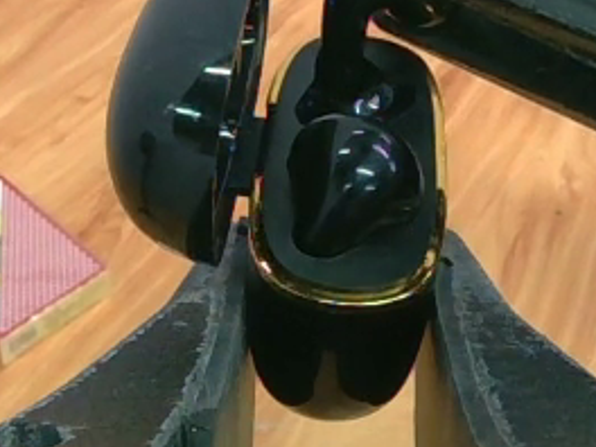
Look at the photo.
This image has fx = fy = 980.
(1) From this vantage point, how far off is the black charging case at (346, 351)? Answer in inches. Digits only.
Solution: 4.3
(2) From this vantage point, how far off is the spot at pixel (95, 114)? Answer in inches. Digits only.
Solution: 23.8
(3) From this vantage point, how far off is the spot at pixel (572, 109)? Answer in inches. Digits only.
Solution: 5.3
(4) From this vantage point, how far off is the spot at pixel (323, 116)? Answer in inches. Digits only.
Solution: 4.5
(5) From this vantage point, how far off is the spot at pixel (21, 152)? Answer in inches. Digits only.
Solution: 22.7
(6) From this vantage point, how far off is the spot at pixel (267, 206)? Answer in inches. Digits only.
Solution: 4.3
